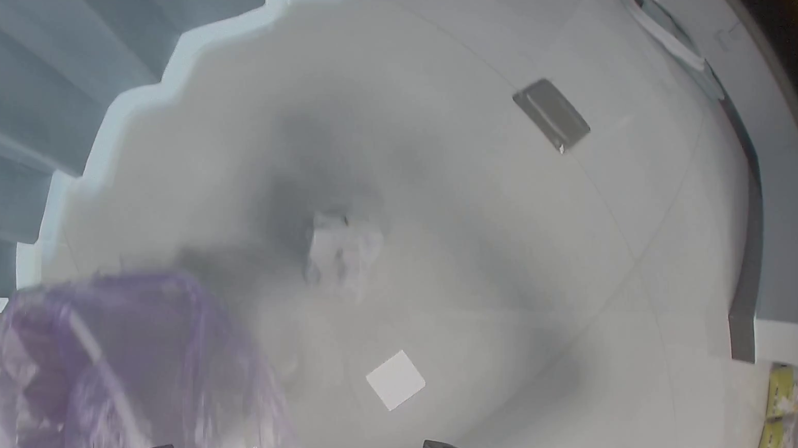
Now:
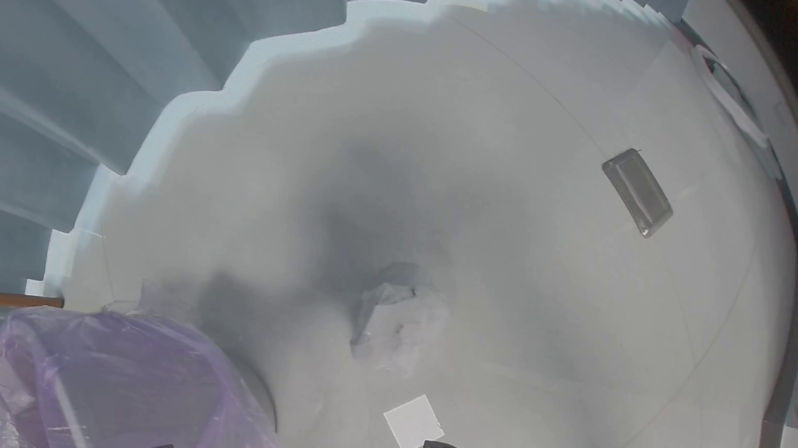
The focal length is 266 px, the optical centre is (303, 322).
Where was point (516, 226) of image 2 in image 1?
[436, 161]
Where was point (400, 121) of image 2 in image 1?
[323, 88]
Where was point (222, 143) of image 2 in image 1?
[167, 132]
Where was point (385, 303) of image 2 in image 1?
[321, 230]
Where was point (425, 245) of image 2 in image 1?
[357, 189]
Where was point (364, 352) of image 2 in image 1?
[313, 277]
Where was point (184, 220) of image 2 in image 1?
[143, 206]
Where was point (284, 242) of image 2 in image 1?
[236, 208]
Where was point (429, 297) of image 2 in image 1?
[362, 226]
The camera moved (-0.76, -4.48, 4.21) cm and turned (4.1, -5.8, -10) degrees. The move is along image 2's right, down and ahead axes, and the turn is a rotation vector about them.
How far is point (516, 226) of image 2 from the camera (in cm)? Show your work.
In image 1: (436, 161)
Lens distortion: too large to triangulate
Depth ~ 24.1 cm
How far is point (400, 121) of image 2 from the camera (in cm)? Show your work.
In image 1: (323, 88)
Lens distortion: too large to triangulate
Depth ~ 28.1 cm
